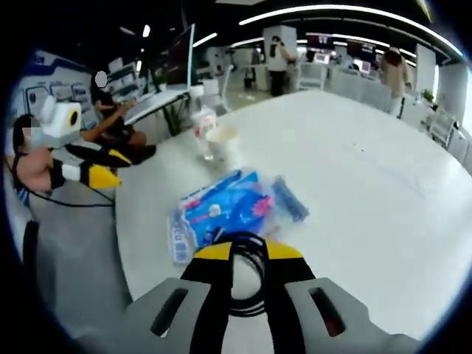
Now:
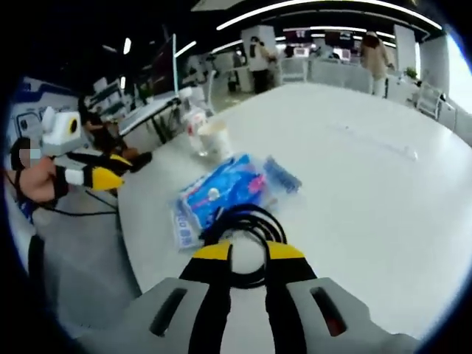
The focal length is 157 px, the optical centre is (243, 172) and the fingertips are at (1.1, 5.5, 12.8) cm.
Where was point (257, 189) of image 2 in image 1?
[261, 213]
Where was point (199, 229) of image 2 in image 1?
[195, 247]
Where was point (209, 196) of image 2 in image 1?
[210, 212]
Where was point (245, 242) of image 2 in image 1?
[242, 266]
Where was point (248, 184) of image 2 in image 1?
[252, 205]
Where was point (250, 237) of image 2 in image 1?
[247, 263]
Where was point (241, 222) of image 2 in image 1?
[240, 247]
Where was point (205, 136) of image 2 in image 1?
[213, 143]
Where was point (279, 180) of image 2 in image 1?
[287, 205]
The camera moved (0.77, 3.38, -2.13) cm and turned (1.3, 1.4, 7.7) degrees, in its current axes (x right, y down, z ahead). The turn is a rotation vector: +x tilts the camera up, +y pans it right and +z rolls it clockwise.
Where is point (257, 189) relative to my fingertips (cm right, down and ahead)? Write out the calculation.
In image 1: (261, 213)
Lens distortion: small
Corrected for the turn = (261, 213) rotated by (-1.3, -1.4, -7.7) degrees = (263, 214)
Shift in y = 214 - 189 = 25 px
Pixels from centre = 214 - 172 = 42 px
Depth = (focal length * move down - pixels from centre * move ahead) / shift = (157 * 3.38 - 42 * (-2.13)) / 25 = (530.66 - (-89.46)) / 25 = 620.12 / 25 = 24.8 cm
Right of the camera = (x - centre x) * depth / focal length = (257 - 243) * 24.8 / 157 = 2.2 cm
Down from the camera = (y - centre y) * depth / focal length = (189 - 172) * 24.8 / 157 = 2.7 cm
Offset = (right, down, depth) - fingertips = (2.2, 2.7, 24.8) - (1.1, 5.5, 12.8) = (1.1, -2.8, 12.0) cm
Between the fingers? no
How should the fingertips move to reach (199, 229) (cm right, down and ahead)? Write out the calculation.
In image 1: (195, 247)
Lens distortion: too large to triangulate
Estimated depth: about 22.4 cm
Right of the camera: about -6.8 cm
Down from the camera: about 8.8 cm
Offset = (right, down, depth) - fingertips = (-6.8, 8.8, 22.4) - (1.1, 5.5, 12.8) = (-7.9, 3.3, 9.6) cm
Between the fingers? no
